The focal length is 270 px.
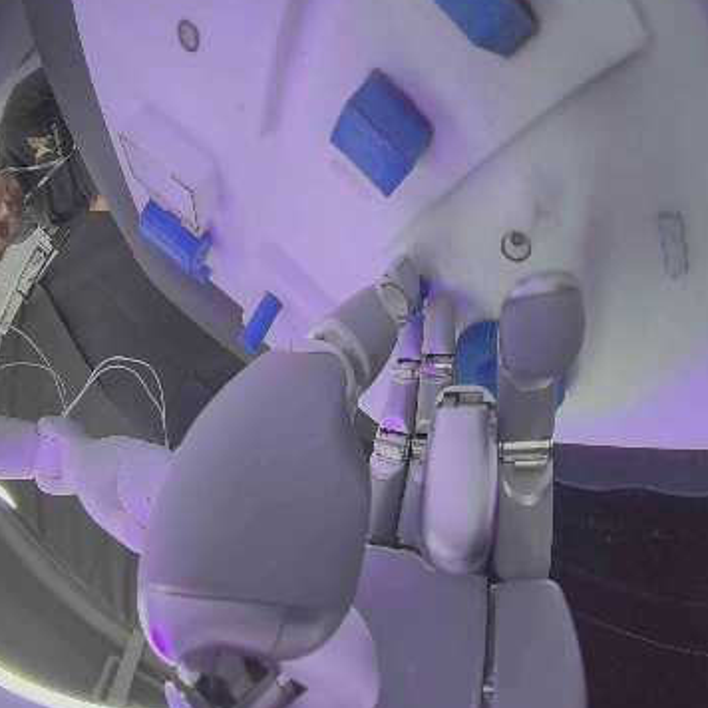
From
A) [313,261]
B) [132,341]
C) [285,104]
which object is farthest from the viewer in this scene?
[132,341]

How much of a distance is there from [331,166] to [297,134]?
0.67 inches

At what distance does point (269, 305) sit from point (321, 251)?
2.75 inches

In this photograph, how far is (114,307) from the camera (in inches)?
40.78

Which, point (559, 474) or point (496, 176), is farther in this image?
point (559, 474)

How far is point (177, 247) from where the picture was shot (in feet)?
0.636

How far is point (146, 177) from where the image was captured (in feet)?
0.464

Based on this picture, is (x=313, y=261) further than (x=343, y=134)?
Yes

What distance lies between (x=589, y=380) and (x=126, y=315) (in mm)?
1567

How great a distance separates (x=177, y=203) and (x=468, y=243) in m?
0.175

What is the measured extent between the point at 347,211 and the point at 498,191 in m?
0.062

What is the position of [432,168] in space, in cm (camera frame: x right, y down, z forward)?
(2.4, -4.7, 7.6)

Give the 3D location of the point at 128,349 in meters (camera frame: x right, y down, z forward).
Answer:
(-1.071, -0.045, 1.027)

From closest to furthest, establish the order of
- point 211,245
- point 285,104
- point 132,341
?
point 285,104 < point 211,245 < point 132,341

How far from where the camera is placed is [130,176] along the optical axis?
7.69 inches

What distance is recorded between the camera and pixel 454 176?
7.4 centimetres

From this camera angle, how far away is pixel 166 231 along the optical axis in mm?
188

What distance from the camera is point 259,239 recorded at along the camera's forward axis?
6.77 inches

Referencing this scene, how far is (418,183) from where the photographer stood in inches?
3.29

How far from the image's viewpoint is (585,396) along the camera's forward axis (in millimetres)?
109

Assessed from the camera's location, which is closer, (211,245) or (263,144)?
(263,144)

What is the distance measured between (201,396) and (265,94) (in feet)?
4.140

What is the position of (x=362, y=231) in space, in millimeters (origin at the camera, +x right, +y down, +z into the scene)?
(4, -44, 118)
